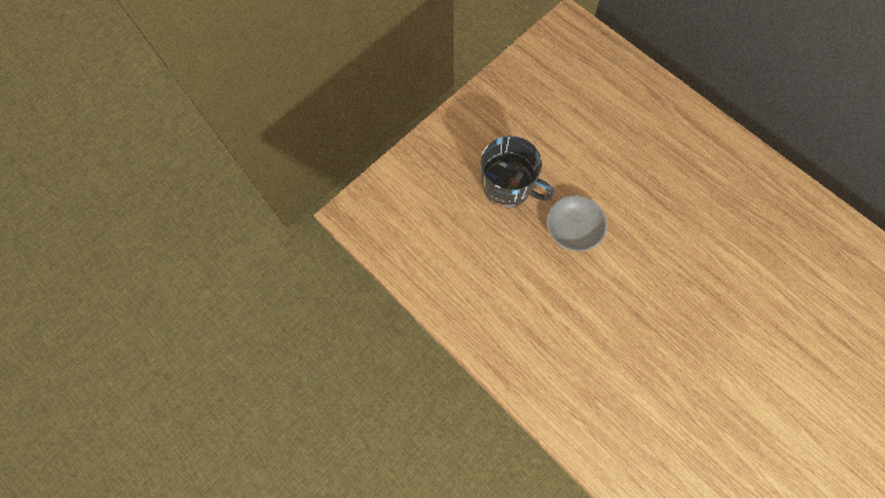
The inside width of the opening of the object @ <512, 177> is 3.5in.
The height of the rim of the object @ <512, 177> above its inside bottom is 2.8in.
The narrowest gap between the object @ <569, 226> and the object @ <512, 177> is 0.5in.
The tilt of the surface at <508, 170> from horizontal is 1°.
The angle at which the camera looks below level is 71°.
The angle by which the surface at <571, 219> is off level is 2°.
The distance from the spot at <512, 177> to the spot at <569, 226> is 4.7in.
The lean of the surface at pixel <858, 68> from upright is 0°.
